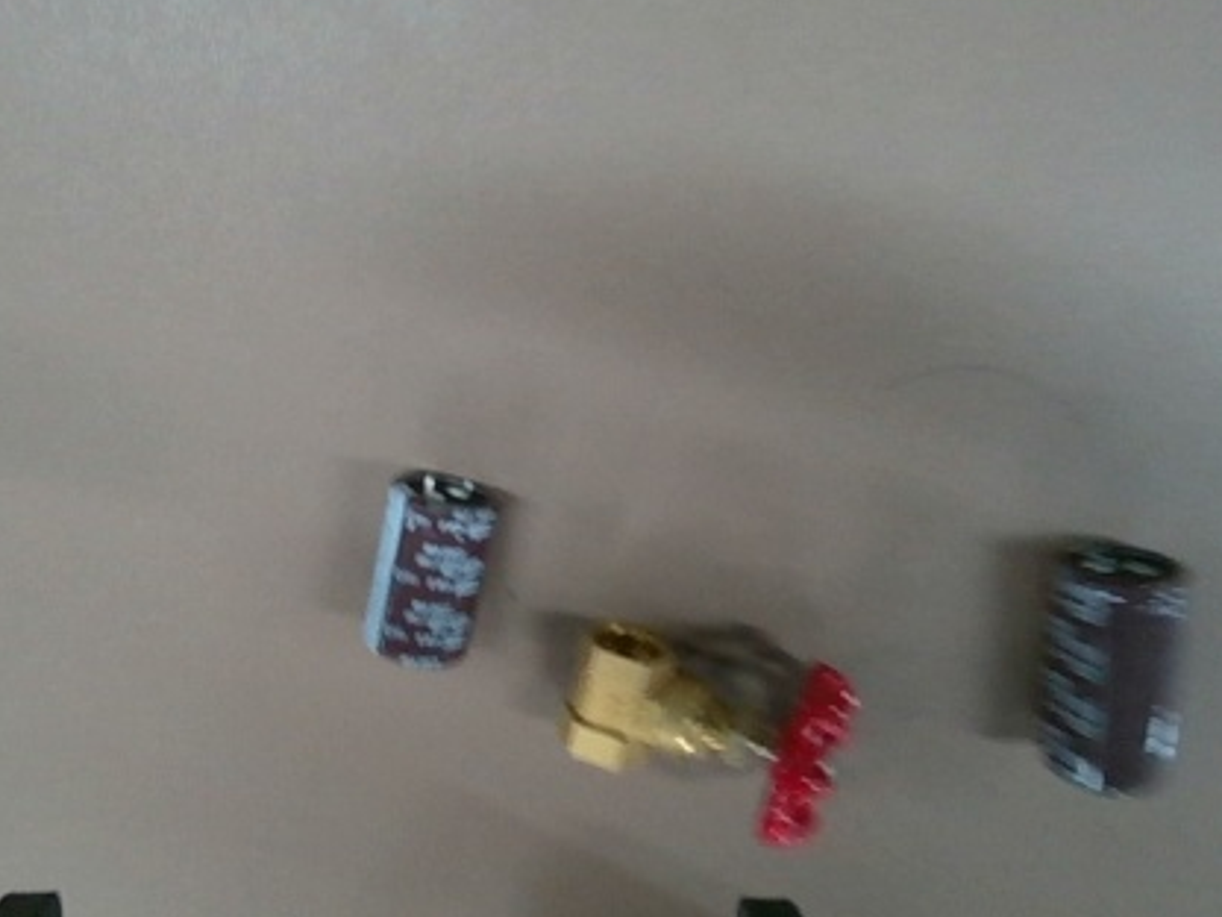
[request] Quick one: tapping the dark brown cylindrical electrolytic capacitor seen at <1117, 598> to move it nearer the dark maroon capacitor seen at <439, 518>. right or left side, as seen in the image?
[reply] right
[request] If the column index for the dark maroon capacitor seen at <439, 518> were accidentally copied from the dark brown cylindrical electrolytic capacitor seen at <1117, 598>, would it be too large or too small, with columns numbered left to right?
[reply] too large
